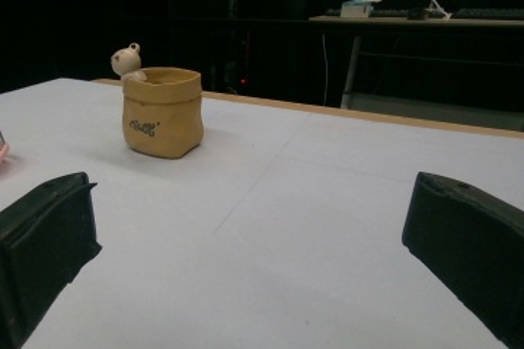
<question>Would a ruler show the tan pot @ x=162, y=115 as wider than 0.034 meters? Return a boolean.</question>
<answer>true</answer>
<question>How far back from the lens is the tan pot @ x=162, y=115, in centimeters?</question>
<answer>about 30.0 centimeters</answer>
